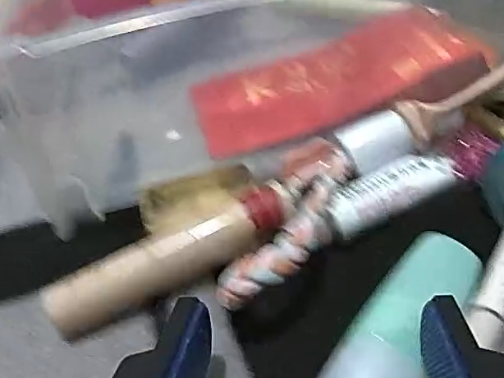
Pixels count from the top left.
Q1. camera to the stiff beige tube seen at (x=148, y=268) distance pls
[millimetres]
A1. 141

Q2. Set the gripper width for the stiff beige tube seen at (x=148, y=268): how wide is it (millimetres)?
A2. 17

